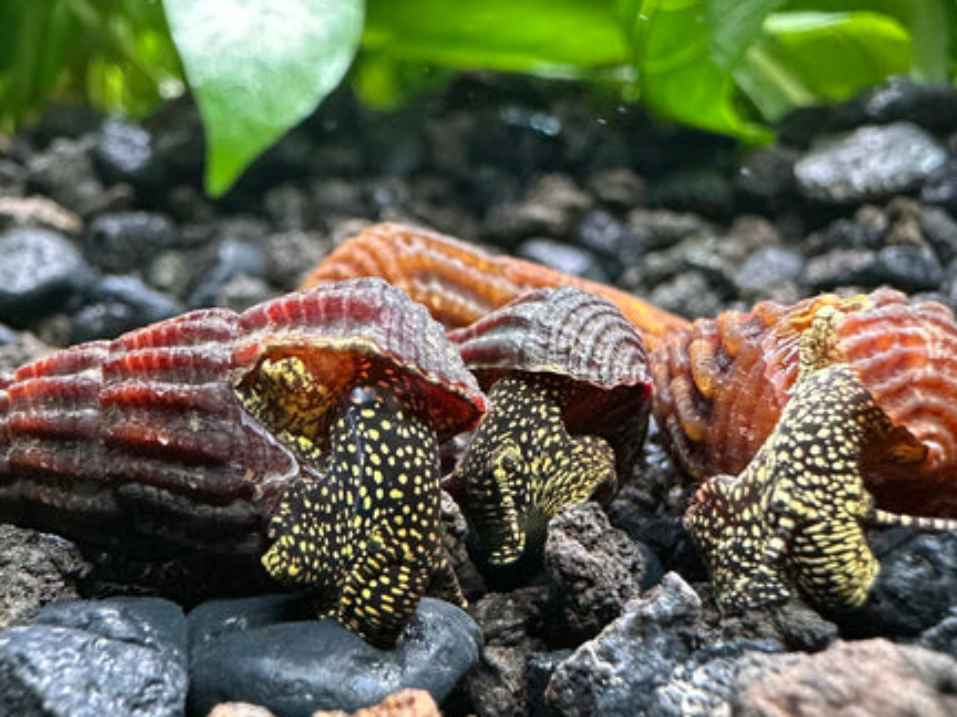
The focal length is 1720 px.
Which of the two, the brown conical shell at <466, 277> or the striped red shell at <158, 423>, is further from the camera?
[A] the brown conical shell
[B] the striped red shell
A
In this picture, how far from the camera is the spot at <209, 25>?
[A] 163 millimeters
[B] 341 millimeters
A
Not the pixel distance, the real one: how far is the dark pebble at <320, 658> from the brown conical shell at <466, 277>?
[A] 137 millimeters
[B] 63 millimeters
B
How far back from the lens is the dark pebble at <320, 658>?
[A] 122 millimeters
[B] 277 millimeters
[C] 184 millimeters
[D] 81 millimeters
A
